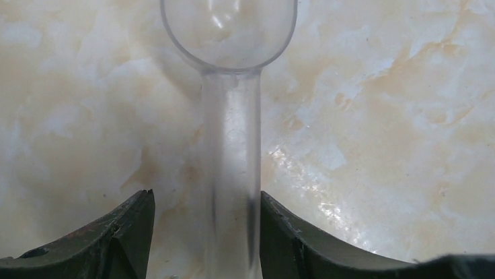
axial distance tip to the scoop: 77 mm
